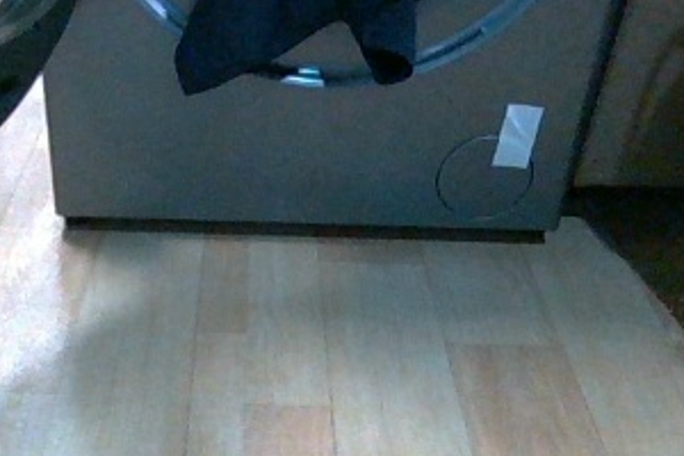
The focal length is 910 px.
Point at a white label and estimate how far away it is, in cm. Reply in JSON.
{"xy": [523, 119], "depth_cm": 105.9}
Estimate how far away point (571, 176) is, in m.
1.13
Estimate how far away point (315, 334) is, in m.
0.99
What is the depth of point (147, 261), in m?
1.08
